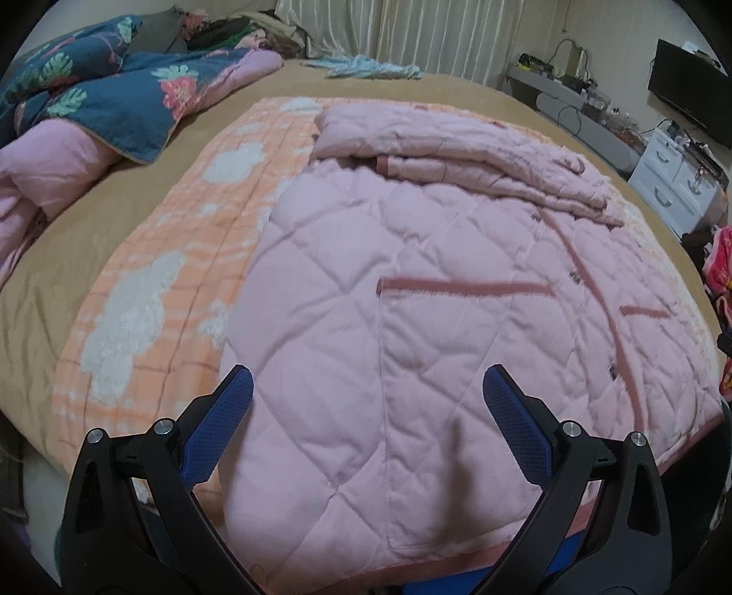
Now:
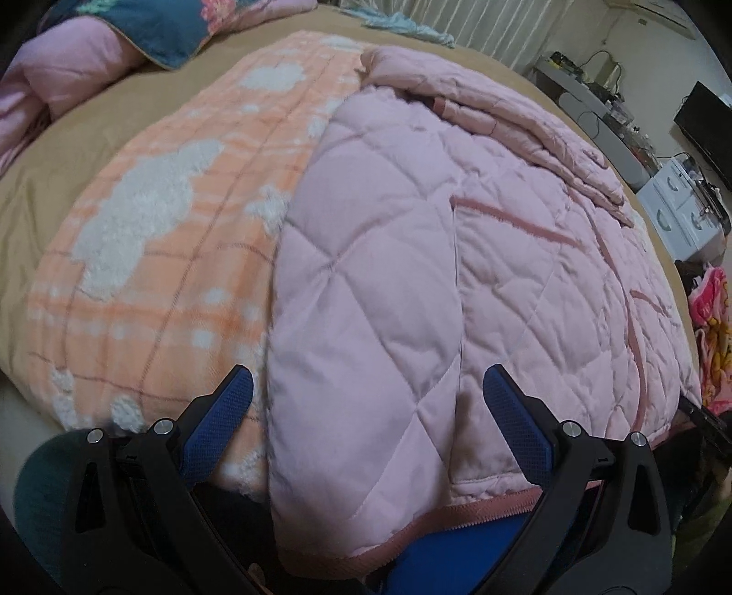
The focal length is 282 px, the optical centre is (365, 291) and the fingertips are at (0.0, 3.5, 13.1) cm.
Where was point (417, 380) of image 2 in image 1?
[330, 471]
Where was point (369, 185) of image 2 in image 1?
[285, 298]
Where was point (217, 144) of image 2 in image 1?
[179, 257]
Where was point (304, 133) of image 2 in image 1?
[253, 231]
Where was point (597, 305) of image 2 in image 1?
[562, 353]
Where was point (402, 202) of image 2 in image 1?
[319, 307]
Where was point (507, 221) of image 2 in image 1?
[441, 292]
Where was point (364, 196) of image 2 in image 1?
[279, 312]
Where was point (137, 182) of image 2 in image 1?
[121, 299]
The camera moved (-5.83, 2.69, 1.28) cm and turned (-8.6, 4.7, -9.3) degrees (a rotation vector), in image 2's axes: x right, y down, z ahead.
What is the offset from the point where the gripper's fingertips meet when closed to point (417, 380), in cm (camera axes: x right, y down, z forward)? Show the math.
In image 1: (330, 471)
Lens distortion: too large to triangulate
Depth by eye ≈ 10.8 cm
Right of the camera ≈ 2.1 cm
Down from the camera ≈ 3.6 cm
From the fingertips = (right, down, depth) − fingertips = (2.1, 3.6, 10.8) − (0.0, 3.5, 13.1) = (2.1, 0.1, -2.3) cm
Would the fingertips close on that exact spot? maybe
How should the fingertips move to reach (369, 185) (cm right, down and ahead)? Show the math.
In image 1: (285, 298)
Lens distortion: small
With the camera's turn undone = (285, 298) rotated by (8.6, -4.7, 9.3) degrees = (262, 240)
Parallax in x = 262 − 369 = -107 px
Pixels from centre = 262 − 365 = -103 px
Depth = (focal length × move right − pixels from centre × move ahead) ÷ parallax = (282 × (-5.83) − (-103) × 1.28) ÷ (-107) = (-1644.06 − (-131.84)) ÷ (-107) = -1512.22 ÷ (-107) = 14.1 cm
Right of the camera ≈ 0.2 cm
Down from the camera ≈ -5.6 cm
From the fingertips = (right, down, depth) − fingertips = (0.2, -5.6, 14.1) − (0.0, 3.5, 13.1) = (0.2, -9.1, 1.0) cm
Would the fingertips close on that exact spot? no
